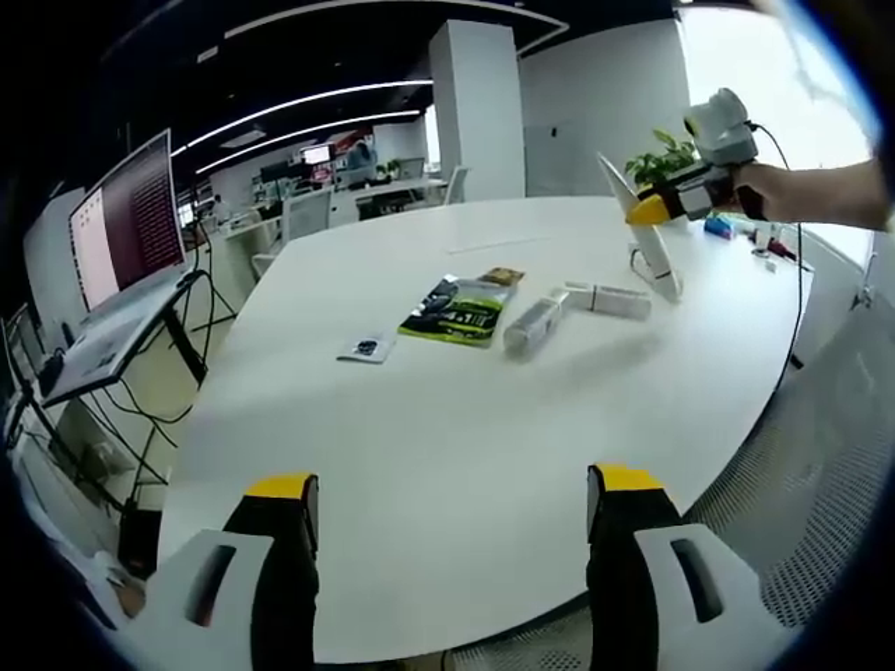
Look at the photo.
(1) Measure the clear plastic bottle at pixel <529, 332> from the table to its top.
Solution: 31 mm
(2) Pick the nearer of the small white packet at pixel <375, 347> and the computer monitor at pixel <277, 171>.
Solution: The small white packet
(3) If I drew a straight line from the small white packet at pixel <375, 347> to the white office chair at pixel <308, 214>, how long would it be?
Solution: 1645 mm
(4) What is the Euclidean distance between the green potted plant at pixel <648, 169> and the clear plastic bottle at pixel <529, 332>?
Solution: 997 mm
